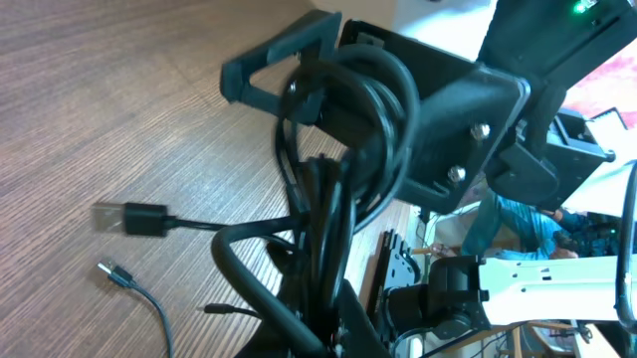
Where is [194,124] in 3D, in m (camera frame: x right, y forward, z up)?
(-0.152, 0.394, 0.067)

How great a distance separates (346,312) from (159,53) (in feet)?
1.408

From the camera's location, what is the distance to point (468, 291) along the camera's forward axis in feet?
1.227

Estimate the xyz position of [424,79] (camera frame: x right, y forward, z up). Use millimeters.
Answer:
(50, 154, 48)

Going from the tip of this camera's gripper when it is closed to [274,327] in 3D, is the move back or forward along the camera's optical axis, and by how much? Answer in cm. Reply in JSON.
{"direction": "back", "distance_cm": 3.1}

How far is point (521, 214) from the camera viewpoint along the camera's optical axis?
5.100ft

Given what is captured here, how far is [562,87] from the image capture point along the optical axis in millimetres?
207

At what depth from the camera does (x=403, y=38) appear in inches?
6.27

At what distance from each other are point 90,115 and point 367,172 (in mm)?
323

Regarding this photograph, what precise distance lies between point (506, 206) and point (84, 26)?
176.1 cm

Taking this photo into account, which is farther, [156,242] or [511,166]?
[156,242]

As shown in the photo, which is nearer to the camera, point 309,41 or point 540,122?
point 309,41

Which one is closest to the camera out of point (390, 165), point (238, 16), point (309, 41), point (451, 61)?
point (390, 165)

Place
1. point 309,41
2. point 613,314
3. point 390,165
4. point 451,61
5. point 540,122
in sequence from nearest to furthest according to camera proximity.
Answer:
1. point 390,165
2. point 451,61
3. point 309,41
4. point 540,122
5. point 613,314

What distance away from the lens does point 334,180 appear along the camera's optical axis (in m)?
0.097

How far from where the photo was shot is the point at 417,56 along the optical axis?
0.154 metres

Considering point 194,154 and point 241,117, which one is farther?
point 241,117

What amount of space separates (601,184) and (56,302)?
419 mm

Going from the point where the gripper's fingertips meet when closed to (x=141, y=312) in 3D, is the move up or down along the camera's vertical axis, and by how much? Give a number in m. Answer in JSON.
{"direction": "down", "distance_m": 0.082}

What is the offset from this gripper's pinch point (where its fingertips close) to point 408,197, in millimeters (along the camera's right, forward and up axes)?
(40, 45, 26)

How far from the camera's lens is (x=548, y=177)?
22.7cm

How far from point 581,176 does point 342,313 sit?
24.8 centimetres

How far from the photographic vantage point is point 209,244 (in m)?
0.347

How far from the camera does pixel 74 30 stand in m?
0.335

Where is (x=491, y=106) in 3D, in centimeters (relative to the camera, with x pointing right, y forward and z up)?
(6.8, 12.7, 2.9)

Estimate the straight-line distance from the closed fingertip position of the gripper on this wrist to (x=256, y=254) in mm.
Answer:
302

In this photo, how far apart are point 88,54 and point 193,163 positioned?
0.506 feet
